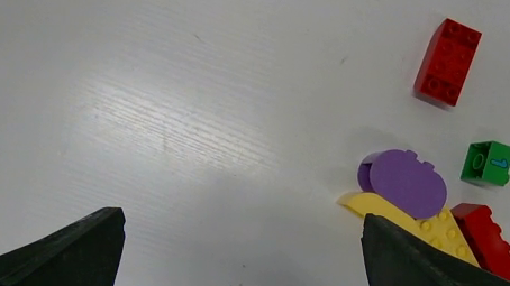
The yellow lego at [439, 230] is the target; the vertical direction the purple round lego at [394, 174] needs to travel in the image is down.
The purple round lego at [394, 174] is, relative to the gripper in this image, on the right.
The side of the image the small green brick at [489, 159] must move toward to reach the purple round lego at [394, 174] is the left.
From the camera's view, the yellow lego at [439, 230] is located, with respect to the hand, on the right.
